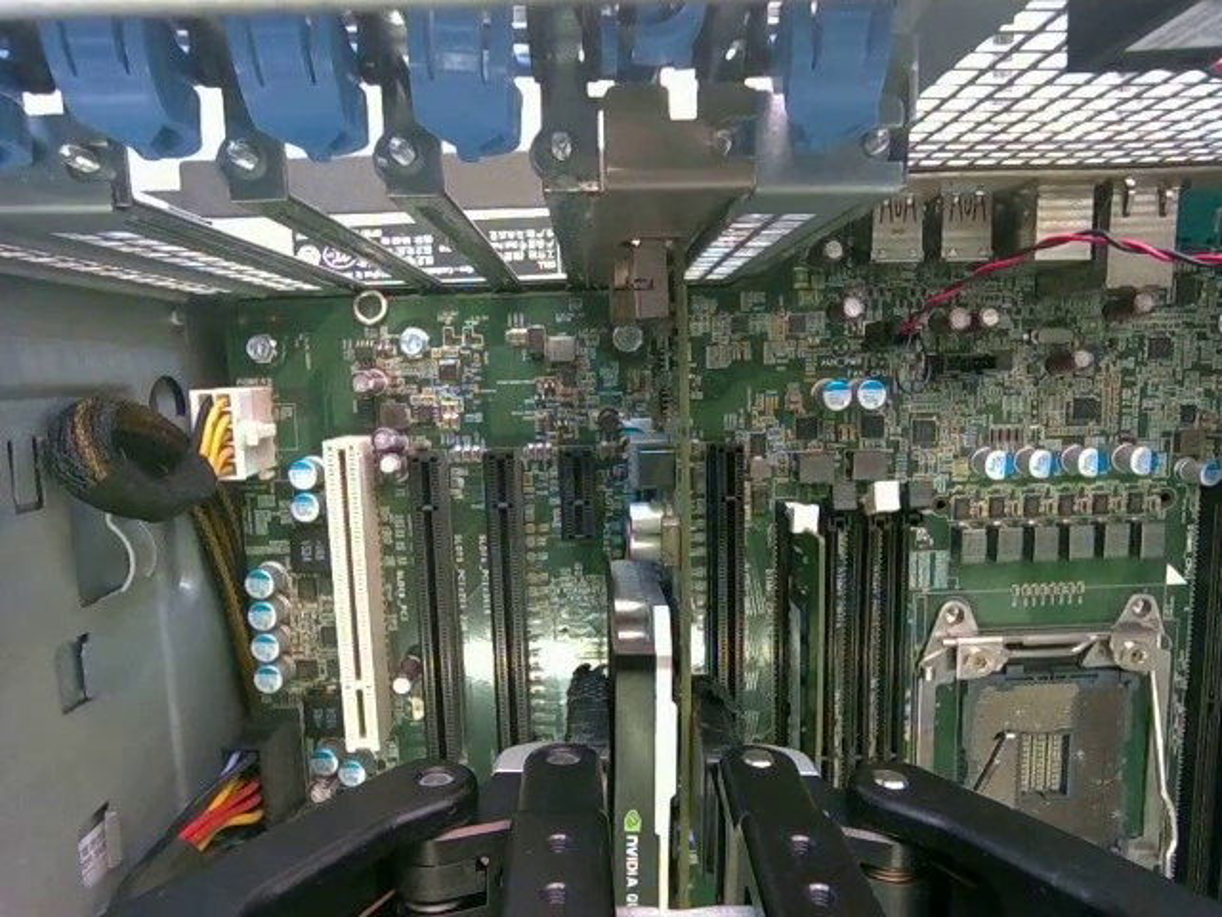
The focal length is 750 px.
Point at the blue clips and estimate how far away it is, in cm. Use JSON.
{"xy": [461, 79], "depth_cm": 8.2}
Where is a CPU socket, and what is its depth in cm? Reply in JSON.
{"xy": [1041, 734], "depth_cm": 22.2}
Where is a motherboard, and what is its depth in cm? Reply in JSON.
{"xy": [518, 402], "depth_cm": 20.8}
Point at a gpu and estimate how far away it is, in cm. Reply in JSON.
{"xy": [644, 669], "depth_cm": 13.5}
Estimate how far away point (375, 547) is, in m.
0.209
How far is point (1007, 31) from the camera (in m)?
0.099
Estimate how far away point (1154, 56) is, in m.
0.077
